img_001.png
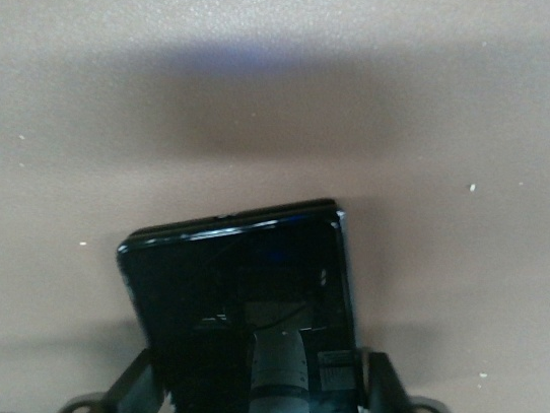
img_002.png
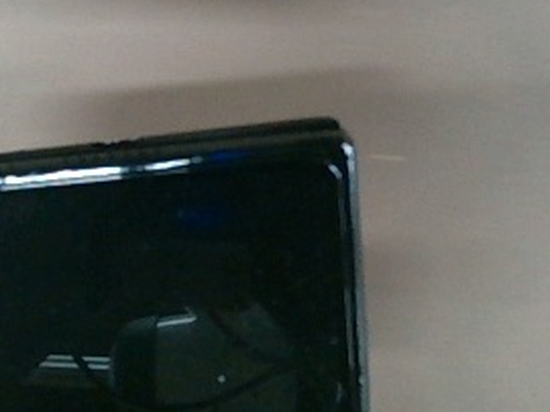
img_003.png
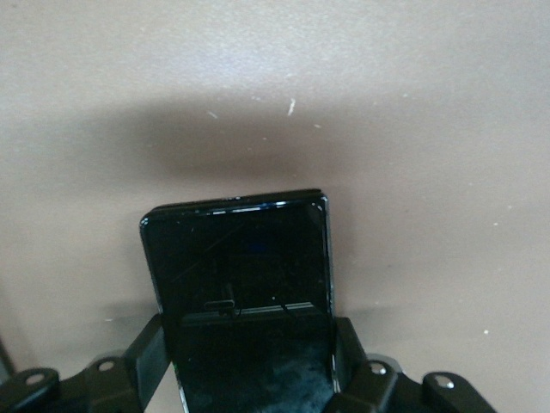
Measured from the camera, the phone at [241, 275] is 12.8 centimeters away.
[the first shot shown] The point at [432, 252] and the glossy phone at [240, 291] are 6.5 centimeters apart.
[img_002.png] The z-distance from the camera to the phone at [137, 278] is 12.6 centimeters.
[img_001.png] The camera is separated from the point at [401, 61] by 10.8 centimeters.
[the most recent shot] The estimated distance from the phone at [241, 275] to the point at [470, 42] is 11.7 centimeters.
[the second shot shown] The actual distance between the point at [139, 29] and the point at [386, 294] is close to 9.3 centimeters.
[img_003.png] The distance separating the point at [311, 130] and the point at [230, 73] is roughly 3.5 centimeters.
